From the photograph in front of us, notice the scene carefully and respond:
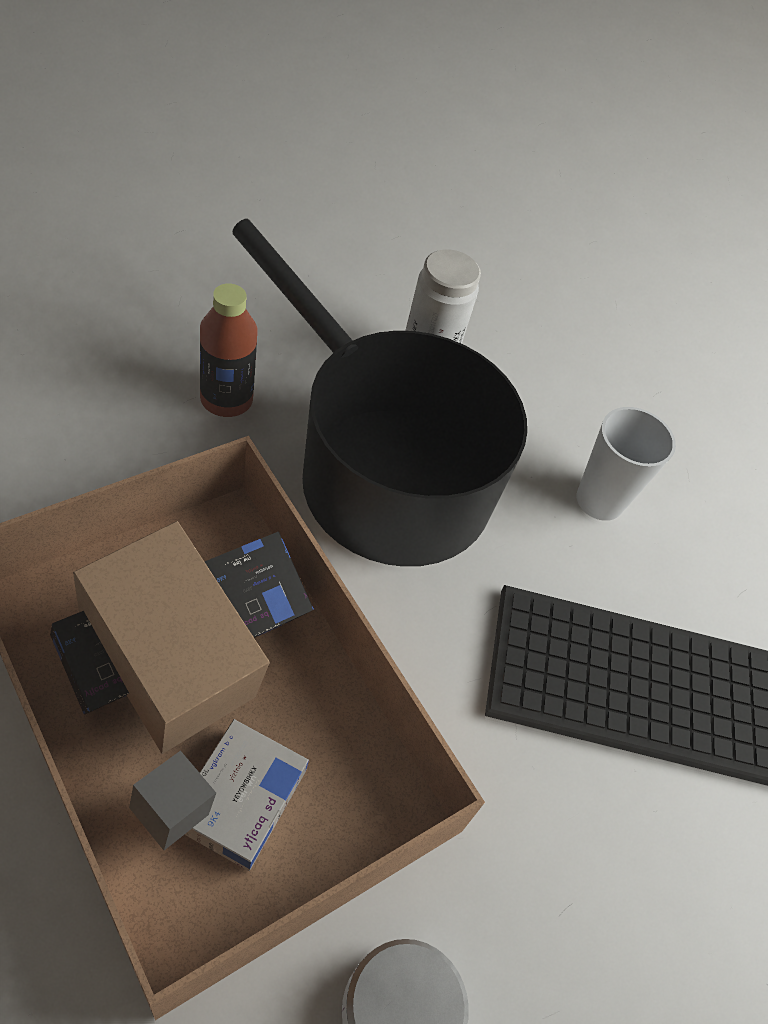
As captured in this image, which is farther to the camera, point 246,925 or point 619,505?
point 619,505

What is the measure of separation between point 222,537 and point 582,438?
40.9 cm

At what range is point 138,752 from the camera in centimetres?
72.9

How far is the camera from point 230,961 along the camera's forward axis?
0.606m

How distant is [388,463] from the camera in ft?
3.069

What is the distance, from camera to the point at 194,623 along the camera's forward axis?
65.3cm

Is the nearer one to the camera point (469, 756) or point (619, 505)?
point (469, 756)

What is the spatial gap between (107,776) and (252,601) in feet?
0.570

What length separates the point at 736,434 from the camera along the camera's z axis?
1.046 metres

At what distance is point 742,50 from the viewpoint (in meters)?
1.589

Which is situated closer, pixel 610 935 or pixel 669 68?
pixel 610 935

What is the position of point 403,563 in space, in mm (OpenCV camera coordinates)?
(18, 48, 867)

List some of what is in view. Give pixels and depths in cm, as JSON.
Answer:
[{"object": "cube", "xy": [171, 800], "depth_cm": 64.1}, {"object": "cup", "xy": [618, 473], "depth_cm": 87.1}]

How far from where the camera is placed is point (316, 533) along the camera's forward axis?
878 millimetres

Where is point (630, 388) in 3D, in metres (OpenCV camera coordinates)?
(0.284, -0.142, 1.061)

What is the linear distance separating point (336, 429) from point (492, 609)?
248 millimetres

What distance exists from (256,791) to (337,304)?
0.582 m

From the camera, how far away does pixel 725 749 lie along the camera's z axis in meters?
0.797
